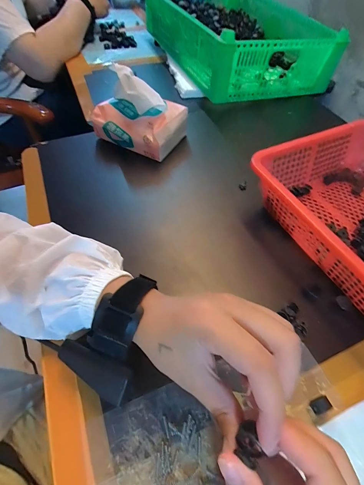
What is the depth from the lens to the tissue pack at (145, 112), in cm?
41.5
